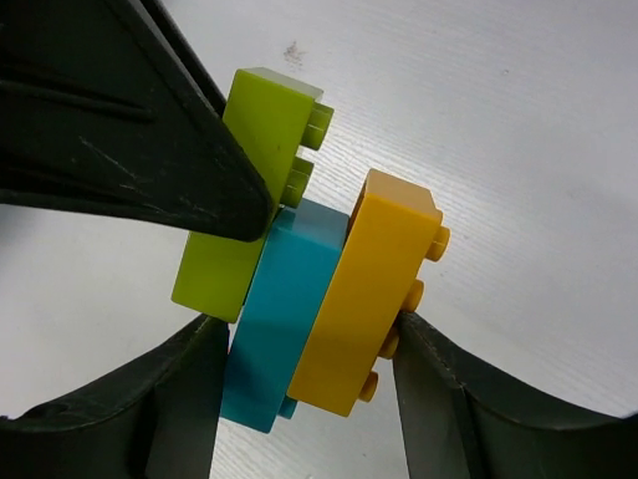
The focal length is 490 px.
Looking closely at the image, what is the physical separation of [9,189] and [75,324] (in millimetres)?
273

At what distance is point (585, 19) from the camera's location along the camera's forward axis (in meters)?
0.290

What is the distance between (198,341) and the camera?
114 millimetres

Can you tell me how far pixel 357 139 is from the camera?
0.312m

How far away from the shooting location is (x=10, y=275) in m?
0.367

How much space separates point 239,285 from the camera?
12.9 centimetres

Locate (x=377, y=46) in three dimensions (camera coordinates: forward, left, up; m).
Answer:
(0.324, -0.038, 0.126)

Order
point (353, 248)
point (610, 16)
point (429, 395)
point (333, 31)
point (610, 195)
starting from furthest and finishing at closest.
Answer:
point (333, 31)
point (610, 16)
point (610, 195)
point (353, 248)
point (429, 395)

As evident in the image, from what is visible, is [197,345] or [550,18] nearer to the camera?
[197,345]

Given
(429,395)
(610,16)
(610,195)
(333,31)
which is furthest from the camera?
(333,31)

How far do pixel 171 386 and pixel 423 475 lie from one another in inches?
2.30

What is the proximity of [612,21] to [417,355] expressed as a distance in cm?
27.4

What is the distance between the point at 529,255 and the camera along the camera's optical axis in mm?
268

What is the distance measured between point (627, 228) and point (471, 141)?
9.5 centimetres

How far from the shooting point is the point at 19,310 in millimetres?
357

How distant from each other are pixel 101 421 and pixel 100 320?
0.298 m

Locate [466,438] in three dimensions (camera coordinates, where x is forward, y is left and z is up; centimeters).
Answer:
(7.5, -2.3, -3.1)

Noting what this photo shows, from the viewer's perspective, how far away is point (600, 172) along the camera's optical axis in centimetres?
26.8

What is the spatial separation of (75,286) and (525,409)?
13.54 inches

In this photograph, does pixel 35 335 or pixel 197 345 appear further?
pixel 35 335

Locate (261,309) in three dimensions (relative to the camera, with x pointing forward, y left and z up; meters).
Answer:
(0.130, 0.015, -0.018)

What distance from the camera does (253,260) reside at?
0.126m

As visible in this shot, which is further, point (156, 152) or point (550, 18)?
point (550, 18)
